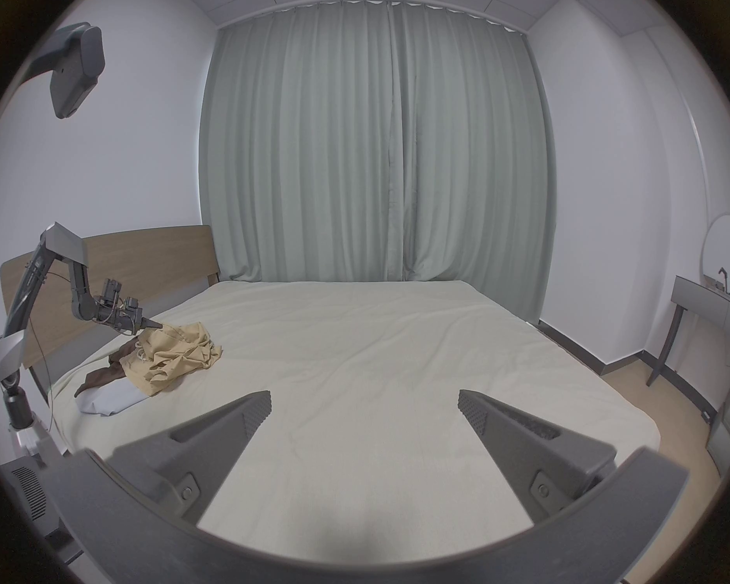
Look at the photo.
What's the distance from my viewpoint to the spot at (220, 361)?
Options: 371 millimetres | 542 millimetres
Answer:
542 millimetres
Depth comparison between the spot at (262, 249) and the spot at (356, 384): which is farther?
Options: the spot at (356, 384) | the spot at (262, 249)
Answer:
the spot at (262, 249)
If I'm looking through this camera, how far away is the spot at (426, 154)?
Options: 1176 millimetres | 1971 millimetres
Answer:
1176 millimetres
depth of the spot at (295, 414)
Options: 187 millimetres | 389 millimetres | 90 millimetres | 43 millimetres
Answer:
389 millimetres
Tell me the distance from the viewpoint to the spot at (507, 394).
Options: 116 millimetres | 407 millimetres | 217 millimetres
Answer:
407 millimetres
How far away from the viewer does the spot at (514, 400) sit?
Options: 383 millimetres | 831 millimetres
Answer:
383 millimetres
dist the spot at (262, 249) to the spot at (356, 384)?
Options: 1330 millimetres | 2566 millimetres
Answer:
1330 millimetres
